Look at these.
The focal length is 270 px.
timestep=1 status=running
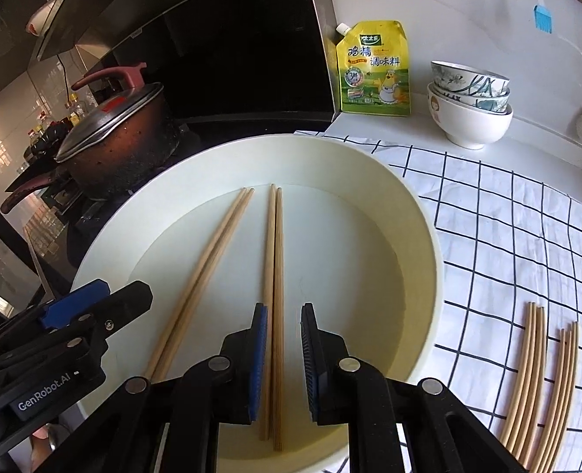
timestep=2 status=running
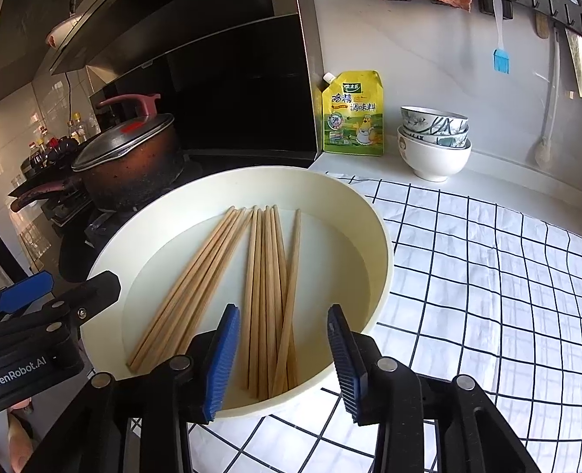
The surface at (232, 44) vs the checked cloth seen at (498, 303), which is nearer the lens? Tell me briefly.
Pretty sure it's the checked cloth seen at (498, 303).

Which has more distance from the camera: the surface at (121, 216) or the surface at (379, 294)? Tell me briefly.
The surface at (121, 216).

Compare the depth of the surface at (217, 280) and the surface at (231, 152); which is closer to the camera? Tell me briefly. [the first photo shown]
Should be the surface at (217, 280).

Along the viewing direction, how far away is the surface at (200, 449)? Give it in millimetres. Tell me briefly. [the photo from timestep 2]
154 mm from the camera.

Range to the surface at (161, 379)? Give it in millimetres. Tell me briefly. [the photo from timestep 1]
The depth is 167 mm.

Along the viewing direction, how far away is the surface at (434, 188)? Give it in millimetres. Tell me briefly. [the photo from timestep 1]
Maybe 273 mm.

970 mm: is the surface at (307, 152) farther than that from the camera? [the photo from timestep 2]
Nope.

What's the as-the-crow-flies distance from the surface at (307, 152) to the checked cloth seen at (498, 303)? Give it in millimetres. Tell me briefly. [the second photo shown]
The distance is about 438 mm.

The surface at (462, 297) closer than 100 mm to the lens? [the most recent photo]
Nope.

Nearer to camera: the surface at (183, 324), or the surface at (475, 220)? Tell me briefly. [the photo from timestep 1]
The surface at (183, 324), it seems.

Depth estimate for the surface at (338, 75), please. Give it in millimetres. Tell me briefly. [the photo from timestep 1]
It's about 411 mm away.

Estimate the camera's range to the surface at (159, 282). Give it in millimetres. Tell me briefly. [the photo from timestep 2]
Approximately 274 mm.

